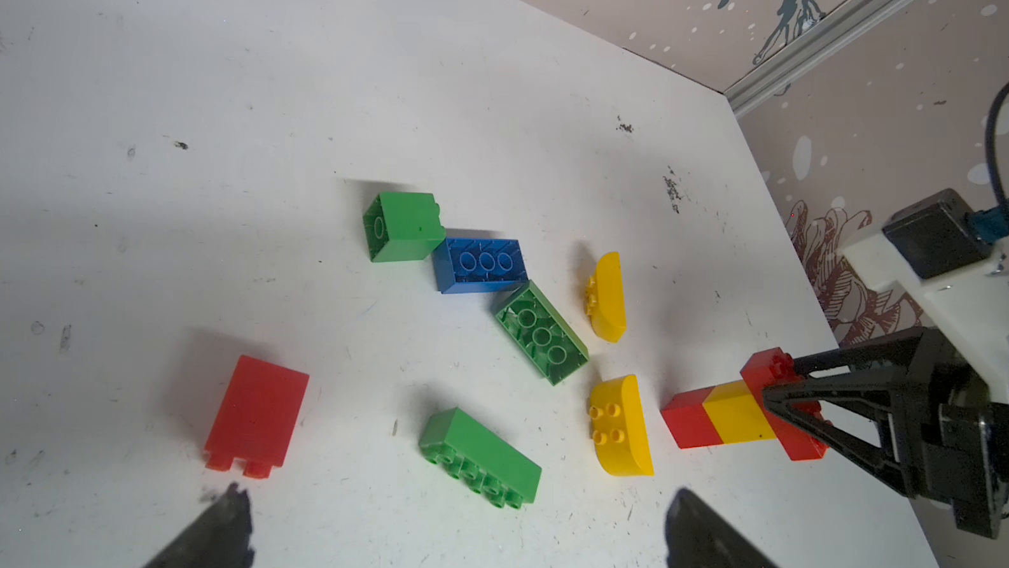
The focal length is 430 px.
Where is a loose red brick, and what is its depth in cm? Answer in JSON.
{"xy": [257, 413], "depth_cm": 18.5}
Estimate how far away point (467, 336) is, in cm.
29.3
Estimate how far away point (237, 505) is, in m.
0.090
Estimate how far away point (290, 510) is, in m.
0.205
